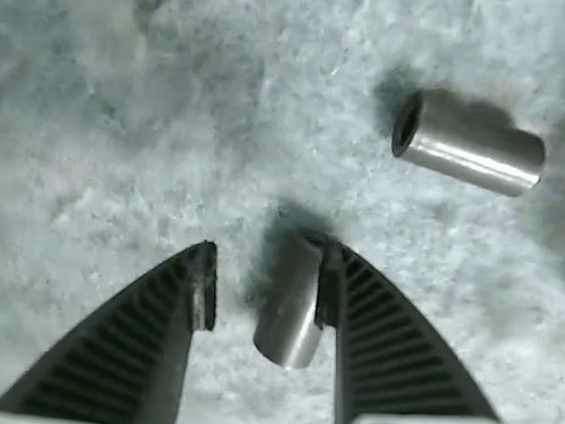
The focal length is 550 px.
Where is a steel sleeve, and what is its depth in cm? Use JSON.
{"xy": [291, 306], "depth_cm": 14.7}
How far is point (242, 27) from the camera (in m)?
0.144
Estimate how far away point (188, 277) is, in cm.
10.6
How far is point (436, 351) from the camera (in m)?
0.091
